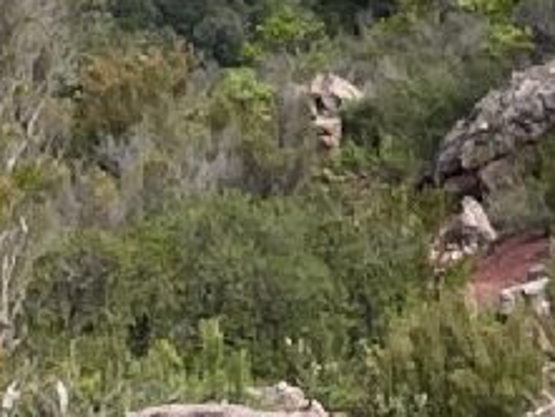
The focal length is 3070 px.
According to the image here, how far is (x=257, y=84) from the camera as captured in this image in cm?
2435

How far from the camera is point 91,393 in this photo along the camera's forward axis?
8.59m

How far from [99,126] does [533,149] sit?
9.29ft

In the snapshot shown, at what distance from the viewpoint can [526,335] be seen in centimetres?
992

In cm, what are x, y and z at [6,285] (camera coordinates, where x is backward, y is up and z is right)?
(-803, -20, -70)

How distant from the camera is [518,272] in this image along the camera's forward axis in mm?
16360

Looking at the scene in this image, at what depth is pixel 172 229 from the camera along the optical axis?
42.4 ft

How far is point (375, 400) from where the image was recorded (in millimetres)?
9462

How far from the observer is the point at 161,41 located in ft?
93.4

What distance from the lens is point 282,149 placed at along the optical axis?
771 inches

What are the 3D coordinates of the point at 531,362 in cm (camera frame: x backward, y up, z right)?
(-939, -47, 78)

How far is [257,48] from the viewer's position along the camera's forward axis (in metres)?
31.1

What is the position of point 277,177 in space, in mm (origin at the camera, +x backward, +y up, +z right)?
(-18845, 193, 11)
